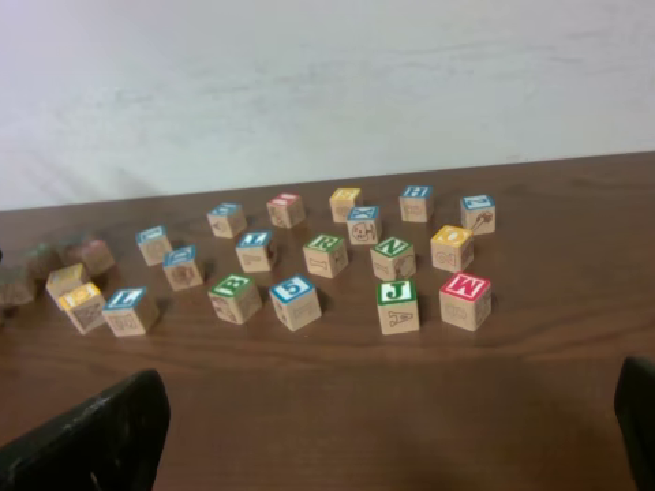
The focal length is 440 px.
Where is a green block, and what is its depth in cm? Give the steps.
Pixel: (396, 292)
Endpoints: (379, 294), (415, 290)
Size in pixels = sqrt((415 - 379)^2 + (294 - 290)^2) = 36 px
True size ≈ 2.8 cm
Distance = focal length * true size / size in pixels = 440 * 2.8 / 36 = 34.2 cm
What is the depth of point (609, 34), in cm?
50.7
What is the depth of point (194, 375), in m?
0.34
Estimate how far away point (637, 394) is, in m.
0.09
